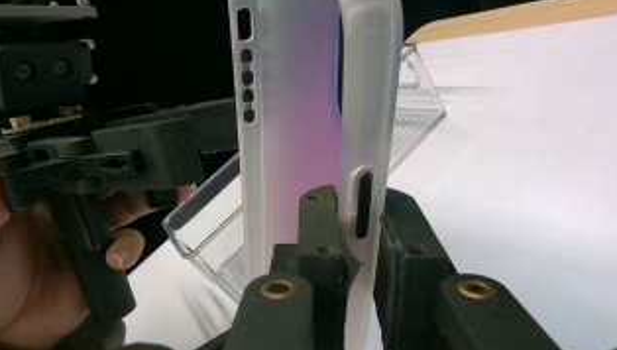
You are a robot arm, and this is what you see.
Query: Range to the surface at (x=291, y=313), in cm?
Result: 6.2 centimeters
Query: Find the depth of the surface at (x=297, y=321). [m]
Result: 0.060 meters
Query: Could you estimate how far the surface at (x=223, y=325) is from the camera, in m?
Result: 0.340 meters
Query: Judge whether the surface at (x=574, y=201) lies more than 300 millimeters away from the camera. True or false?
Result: False
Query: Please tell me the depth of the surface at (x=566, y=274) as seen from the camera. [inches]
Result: 8.2 inches
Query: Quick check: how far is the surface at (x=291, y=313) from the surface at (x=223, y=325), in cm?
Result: 30.3 centimeters
